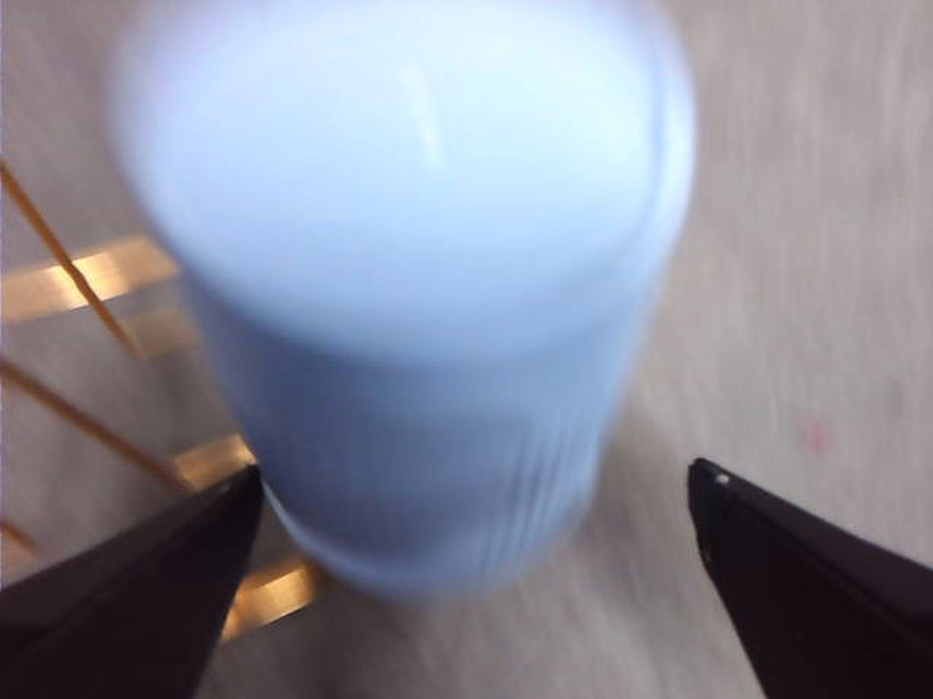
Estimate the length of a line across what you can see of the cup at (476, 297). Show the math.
True span ≈ 17.8 cm
Edge pixels: (185, 297), (653, 297)
Span in pixels = 653 - 185 = 468 px
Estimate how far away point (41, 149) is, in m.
0.280
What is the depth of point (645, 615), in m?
0.197
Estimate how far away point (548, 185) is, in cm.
25.8
